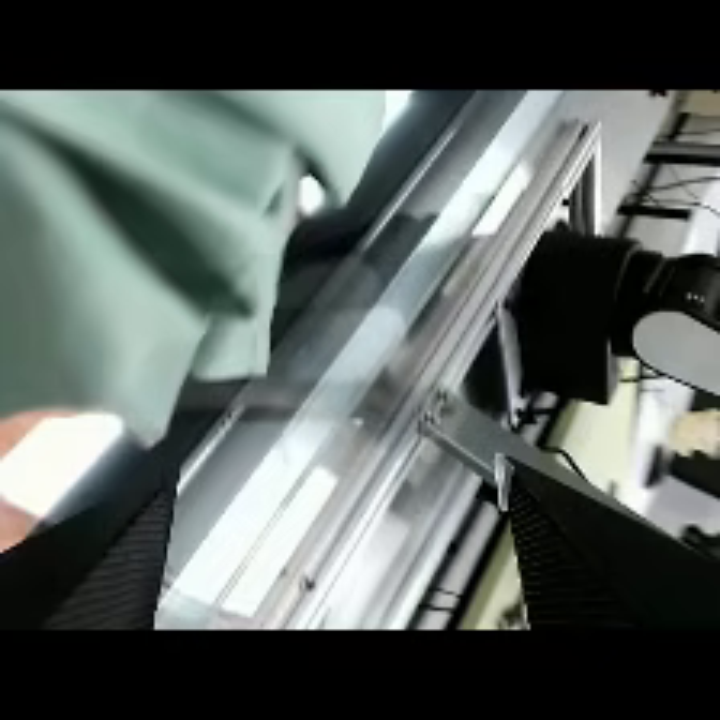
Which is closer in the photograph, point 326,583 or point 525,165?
point 326,583

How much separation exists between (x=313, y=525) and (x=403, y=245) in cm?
18.0

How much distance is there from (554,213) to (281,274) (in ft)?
1.02

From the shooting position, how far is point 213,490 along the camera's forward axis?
378mm

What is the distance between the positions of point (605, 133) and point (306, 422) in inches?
21.83

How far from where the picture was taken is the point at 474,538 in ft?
2.15

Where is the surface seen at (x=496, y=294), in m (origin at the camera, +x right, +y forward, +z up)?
(0.119, 0.571, 0.058)

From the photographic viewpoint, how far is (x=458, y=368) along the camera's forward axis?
53.7 centimetres

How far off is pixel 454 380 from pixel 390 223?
0.398 feet

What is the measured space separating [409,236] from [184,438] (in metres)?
0.20

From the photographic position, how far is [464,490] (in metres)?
0.61

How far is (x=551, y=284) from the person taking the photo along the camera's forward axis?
1.923 feet

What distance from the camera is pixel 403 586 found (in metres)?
0.56

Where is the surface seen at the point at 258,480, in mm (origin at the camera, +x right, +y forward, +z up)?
(-39, 390, -54)

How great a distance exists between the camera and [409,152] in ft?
1.62

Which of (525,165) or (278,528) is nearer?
(278,528)

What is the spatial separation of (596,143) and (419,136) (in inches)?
10.91

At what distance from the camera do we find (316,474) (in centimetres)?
44.7

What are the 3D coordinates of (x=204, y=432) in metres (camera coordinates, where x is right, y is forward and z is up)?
(-0.065, 0.382, -0.030)

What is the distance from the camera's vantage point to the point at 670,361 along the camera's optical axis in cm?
55.0
